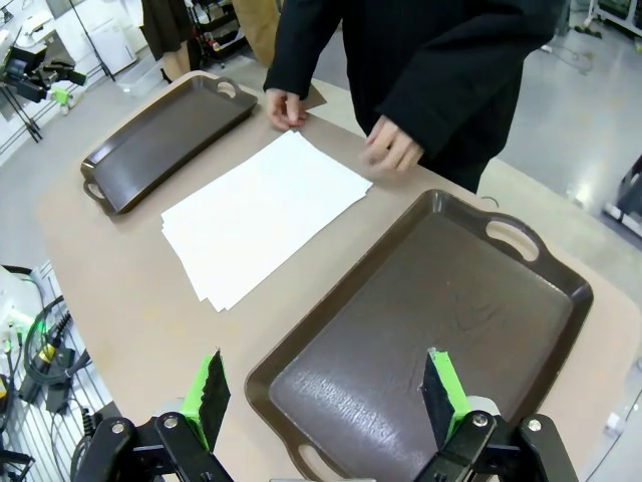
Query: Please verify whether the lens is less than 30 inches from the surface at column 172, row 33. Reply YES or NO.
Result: NO
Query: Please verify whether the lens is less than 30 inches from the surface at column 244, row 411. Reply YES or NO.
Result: YES
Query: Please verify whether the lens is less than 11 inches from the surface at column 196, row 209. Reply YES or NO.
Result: NO
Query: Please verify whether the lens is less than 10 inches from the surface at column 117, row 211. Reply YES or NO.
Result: NO
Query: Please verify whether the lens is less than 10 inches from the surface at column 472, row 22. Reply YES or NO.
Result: NO
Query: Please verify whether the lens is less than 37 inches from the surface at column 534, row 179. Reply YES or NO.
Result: NO
